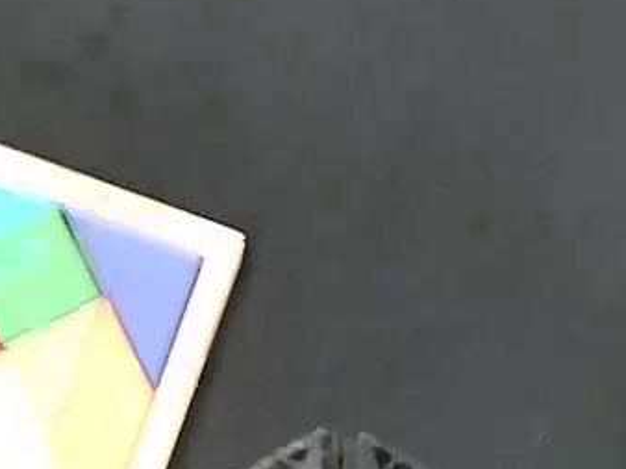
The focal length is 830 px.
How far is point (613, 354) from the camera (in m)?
0.305
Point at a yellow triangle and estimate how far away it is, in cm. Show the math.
Pixel: (95, 430)
Endpoints: (64, 405), (140, 430)
Apparent size = √((140 − 64)² + (430 − 405)²) = 80 px
Actual size ≈ 2.6 cm
Depth = focal length × actual size / apparent size = 830 × 2.6 / 80 = 27.0 cm
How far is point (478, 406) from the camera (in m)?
0.298
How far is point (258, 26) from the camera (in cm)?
29.1
